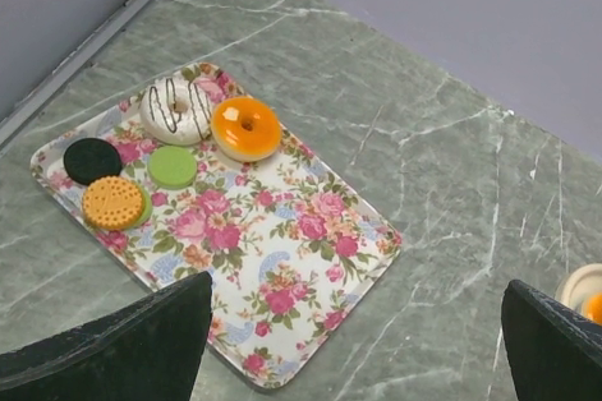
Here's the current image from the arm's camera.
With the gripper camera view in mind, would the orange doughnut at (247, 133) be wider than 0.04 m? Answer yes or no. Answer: Yes.
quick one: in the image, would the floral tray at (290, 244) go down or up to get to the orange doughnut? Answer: Up.
